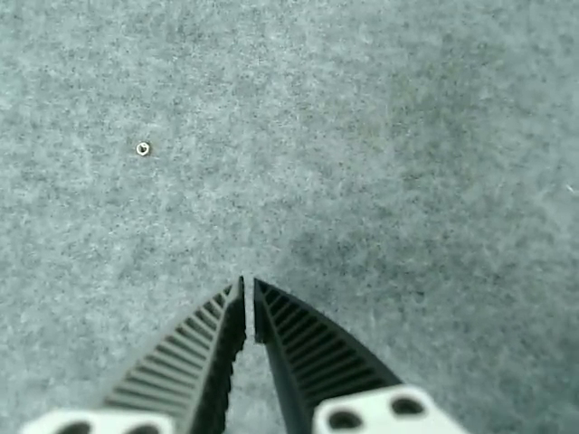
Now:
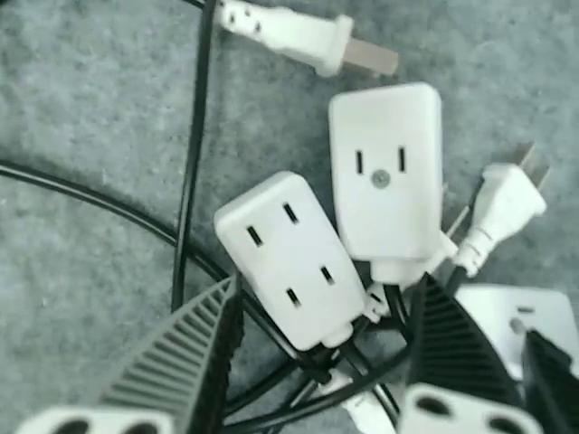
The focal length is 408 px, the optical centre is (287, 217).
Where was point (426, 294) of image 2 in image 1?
on the gripper
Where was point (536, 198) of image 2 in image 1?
out of view
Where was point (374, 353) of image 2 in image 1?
out of view
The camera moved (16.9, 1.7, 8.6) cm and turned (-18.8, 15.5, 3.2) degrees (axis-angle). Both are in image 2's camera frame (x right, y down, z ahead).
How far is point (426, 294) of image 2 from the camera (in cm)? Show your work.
Same point in image 1: it moves with the camera, so can't triangulate
Estimated depth ≈ 10.7 cm
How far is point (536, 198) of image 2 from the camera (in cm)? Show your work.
Same point in image 1: out of view, so can't triangulate
Estimated depth ≈ 14.7 cm
